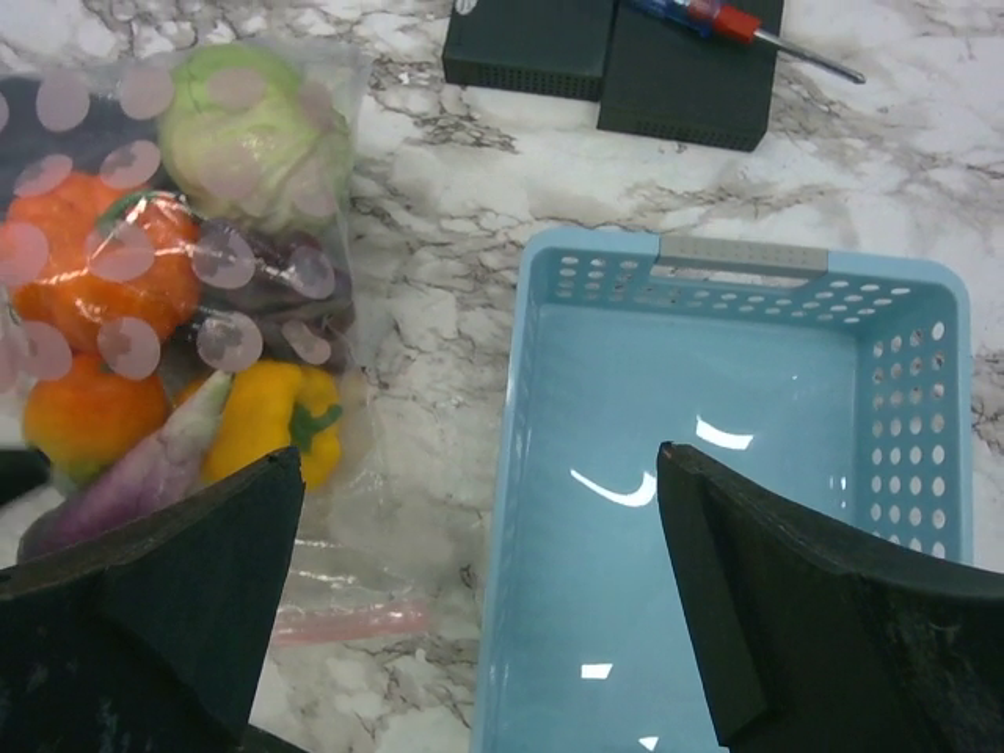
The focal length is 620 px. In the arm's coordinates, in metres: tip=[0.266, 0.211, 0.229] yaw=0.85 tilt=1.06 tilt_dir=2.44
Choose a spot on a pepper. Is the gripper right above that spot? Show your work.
Pepper: pixel (280, 403)
Where the gripper would land: (507, 479)
Offset right in the picture ~ -0.111 m
Offset up in the picture ~ 0.038 m
Picture right, in the arm's axes = (cos(yaw), sin(yaw)) = (cos(0.85), sin(0.85)) = (0.660, 0.751)
Picture up, in the arm's axes = (-sin(yaw), cos(yaw)) = (-0.751, 0.660)
Move = offset right * picture right + offset up * picture up = -0.111 * (0.660, 0.751) + 0.038 * (-0.751, 0.660) = (-0.102, -0.058) m
Target = tip + move = (0.266, 0.211) + (-0.102, -0.058) = (0.164, 0.153) m
Distance to move = sqrt((-0.102)**2 + (-0.058)**2) = 0.117 m
Lined up (within 0.02 m)? 0.117 >= 0.02, so no
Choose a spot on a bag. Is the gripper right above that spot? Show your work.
Bag: pixel (179, 317)
Where the gripper would land: (507, 479)
Offset right in the picture ~ -0.137 m
Offset up in the picture ~ 0.068 m
Picture right, in the arm's axes = (cos(yaw), sin(yaw)) = (cos(0.85), sin(0.85)) = (0.660, 0.751)
Picture up, in the arm's axes = (-sin(yaw), cos(yaw)) = (-0.751, 0.660)
Move = offset right * picture right + offset up * picture up = -0.137 * (0.660, 0.751) + 0.068 * (-0.751, 0.660) = (-0.141, -0.058) m
Target = tip + move = (0.266, 0.211) + (-0.141, -0.058) = (0.125, 0.153) m
Distance to move = sqrt((-0.141)**2 + (-0.058)**2) = 0.152 m
Lined up (within 0.02 m)? 0.152 >= 0.02, so no
